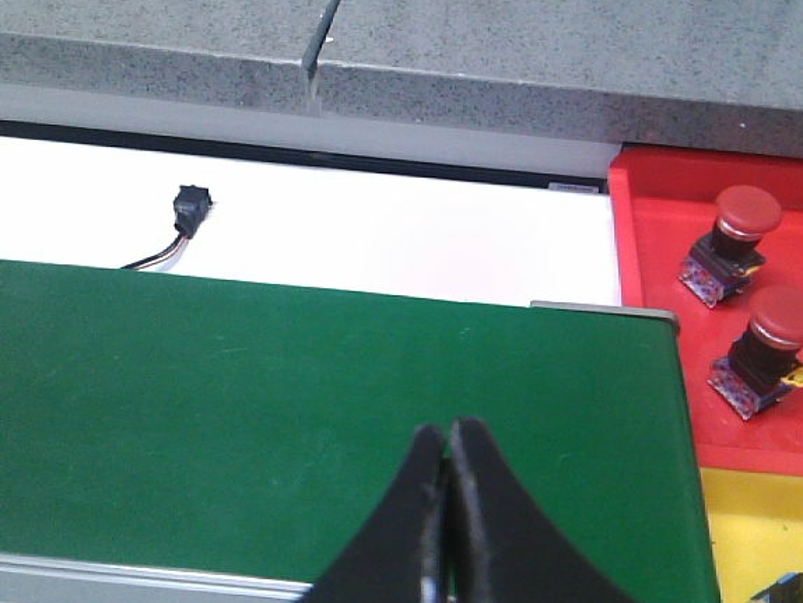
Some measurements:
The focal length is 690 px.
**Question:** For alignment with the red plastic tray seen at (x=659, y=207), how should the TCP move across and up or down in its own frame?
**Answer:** Right by 15.5 centimeters; down by 5.3 centimeters.

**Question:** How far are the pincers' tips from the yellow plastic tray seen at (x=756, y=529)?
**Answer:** 30.6 centimeters.

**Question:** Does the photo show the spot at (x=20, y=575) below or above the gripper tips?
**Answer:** Below.

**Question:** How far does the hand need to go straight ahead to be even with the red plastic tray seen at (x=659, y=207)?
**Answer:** 40.7 centimeters.

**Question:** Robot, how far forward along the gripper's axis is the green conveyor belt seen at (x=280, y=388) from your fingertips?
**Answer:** 18.8 centimeters.

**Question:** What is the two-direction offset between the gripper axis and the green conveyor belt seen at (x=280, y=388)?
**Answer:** Left by 8.1 centimeters; down by 8.6 centimeters.

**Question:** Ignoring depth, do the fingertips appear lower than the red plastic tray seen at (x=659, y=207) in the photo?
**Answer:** Yes.

